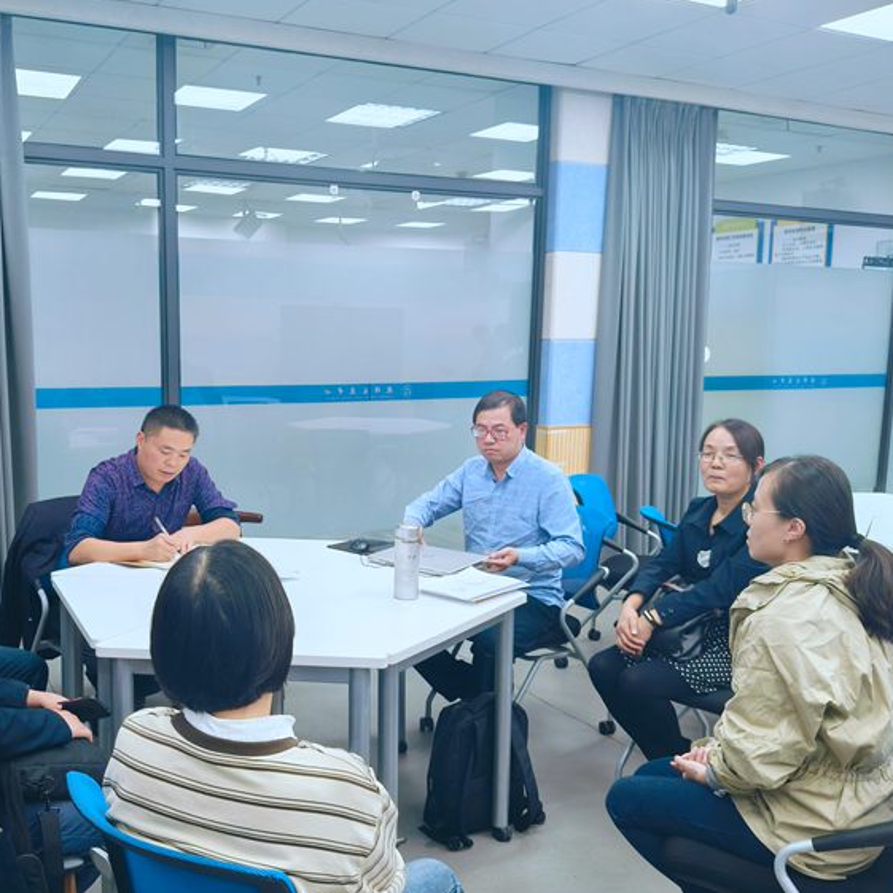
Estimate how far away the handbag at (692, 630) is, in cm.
299.2
